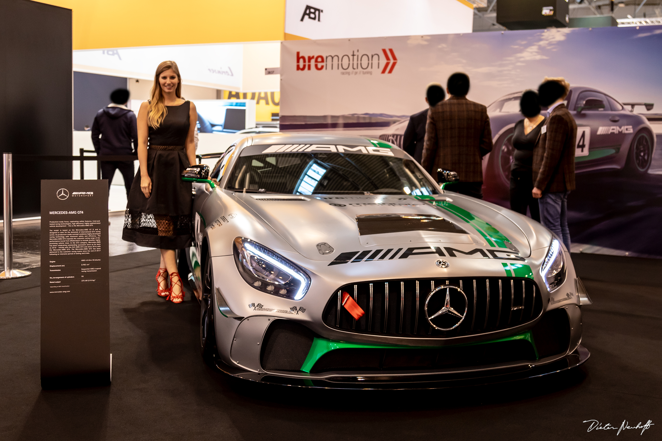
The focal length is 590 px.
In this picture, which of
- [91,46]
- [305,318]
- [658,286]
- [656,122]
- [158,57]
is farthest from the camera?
[158,57]

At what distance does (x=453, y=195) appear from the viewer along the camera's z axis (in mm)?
3793

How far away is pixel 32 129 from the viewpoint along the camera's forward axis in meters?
8.27

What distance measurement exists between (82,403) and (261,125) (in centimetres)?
1111

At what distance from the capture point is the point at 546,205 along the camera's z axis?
530 centimetres

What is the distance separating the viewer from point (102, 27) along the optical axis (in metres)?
10.3

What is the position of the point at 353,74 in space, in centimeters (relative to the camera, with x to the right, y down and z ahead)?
(28, -189, 757)

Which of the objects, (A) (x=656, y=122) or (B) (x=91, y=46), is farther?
(B) (x=91, y=46)

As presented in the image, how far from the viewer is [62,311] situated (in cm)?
255

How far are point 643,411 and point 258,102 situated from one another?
40.7 ft

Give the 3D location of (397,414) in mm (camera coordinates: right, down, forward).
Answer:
(273, 799, 2416)

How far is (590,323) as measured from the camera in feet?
12.8

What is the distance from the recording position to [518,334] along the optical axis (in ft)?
8.11

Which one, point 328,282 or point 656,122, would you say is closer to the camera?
point 328,282

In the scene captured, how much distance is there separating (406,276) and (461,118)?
10.1 feet

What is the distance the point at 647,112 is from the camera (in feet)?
21.0

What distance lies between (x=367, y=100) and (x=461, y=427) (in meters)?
5.76

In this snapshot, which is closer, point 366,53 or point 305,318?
point 305,318

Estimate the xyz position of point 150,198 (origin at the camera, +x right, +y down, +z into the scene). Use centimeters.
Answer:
(-125, -15, 406)

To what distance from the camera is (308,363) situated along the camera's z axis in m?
2.32

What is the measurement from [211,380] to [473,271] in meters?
1.32

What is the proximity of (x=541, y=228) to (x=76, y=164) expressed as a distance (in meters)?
10.9

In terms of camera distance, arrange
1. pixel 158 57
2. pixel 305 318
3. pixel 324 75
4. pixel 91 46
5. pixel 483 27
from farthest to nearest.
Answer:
pixel 483 27
pixel 158 57
pixel 91 46
pixel 324 75
pixel 305 318
